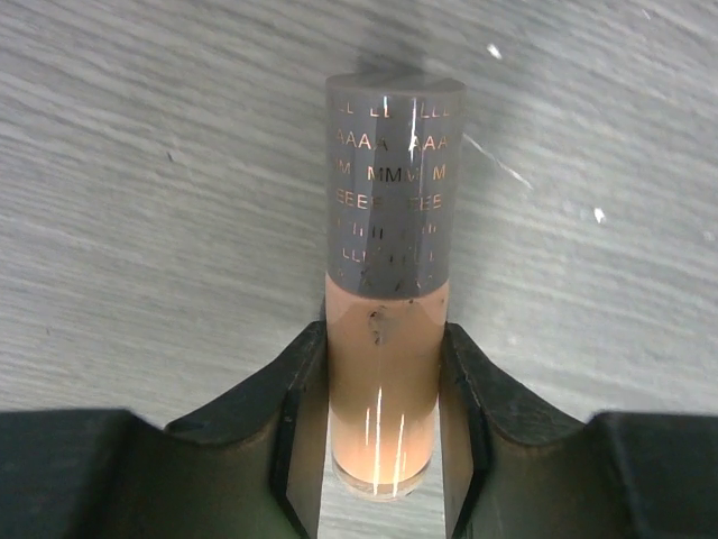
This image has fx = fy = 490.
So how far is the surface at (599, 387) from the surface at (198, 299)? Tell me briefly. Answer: Around 13.9 cm, point to point.
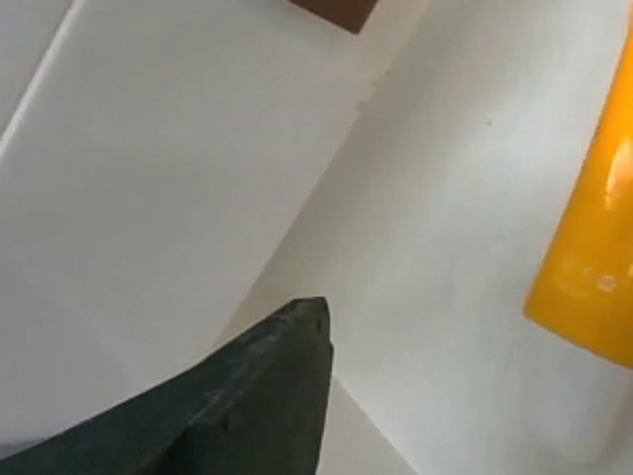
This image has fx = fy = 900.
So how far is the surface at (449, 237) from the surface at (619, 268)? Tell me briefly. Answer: Around 7.2 cm, point to point.
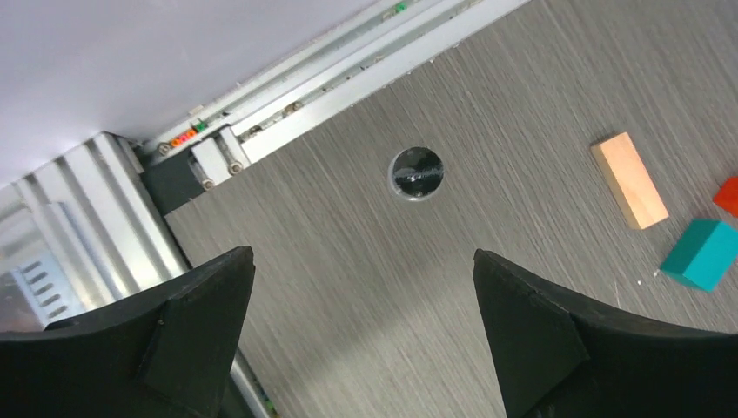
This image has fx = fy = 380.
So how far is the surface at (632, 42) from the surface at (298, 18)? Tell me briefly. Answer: Around 27.3 cm, point to point.
